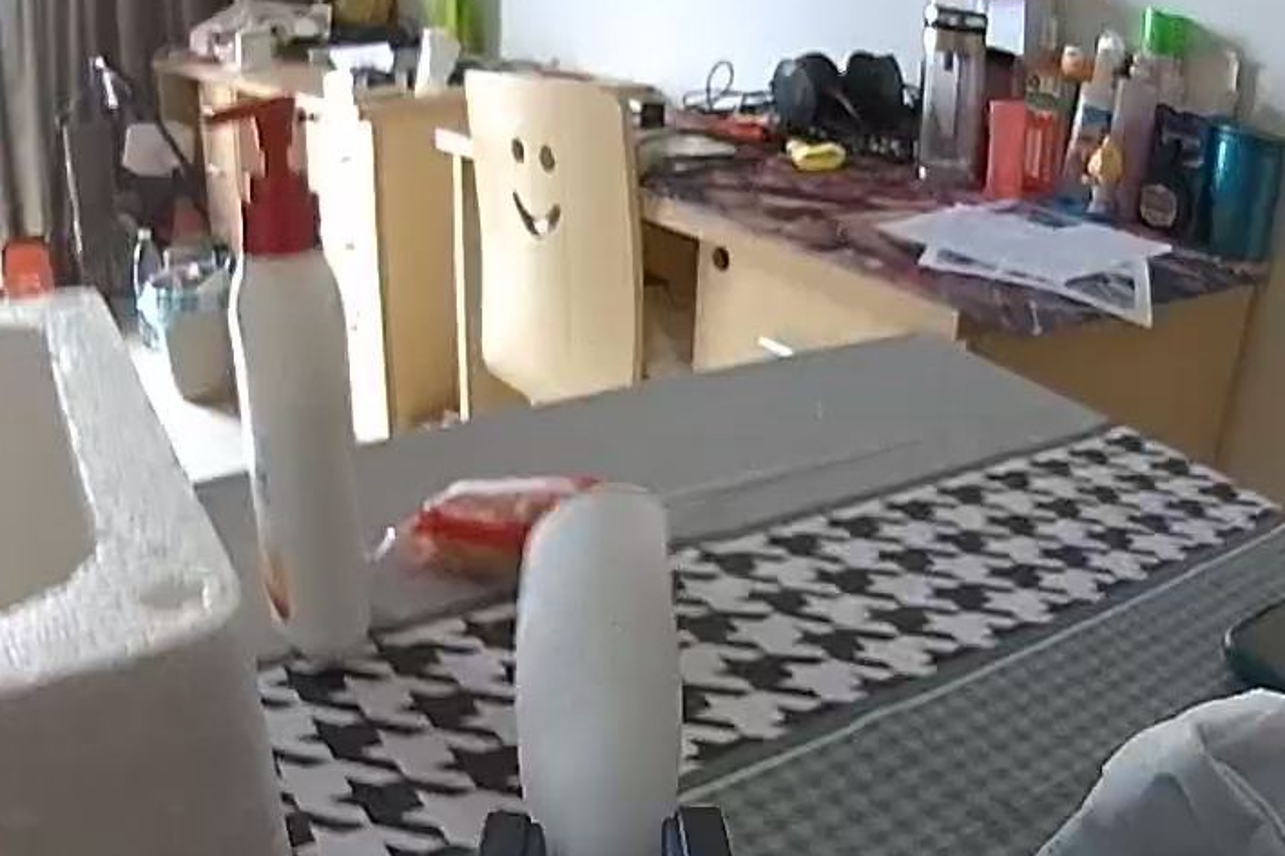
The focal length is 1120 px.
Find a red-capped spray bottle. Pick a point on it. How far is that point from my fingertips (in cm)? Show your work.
Where the fingertips would meet: pixel (596, 845), depth ≈ 13.1 cm
Red-capped spray bottle: pixel (281, 303), depth ≈ 34.4 cm
Forward = object depth - fingertip depth = 34.4 - 13.1 = 21.3 cm
Right of the fingertips ≈ -10.2 cm
Down from the fingertips ≈ -11.5 cm
Total distance = √(forward² + right² + down²) = √(21.3² + (-10.2)² + (-11.5)²) = 26.3 cm
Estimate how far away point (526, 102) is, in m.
1.19
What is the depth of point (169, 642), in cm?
13.6
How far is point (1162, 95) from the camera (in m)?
1.09
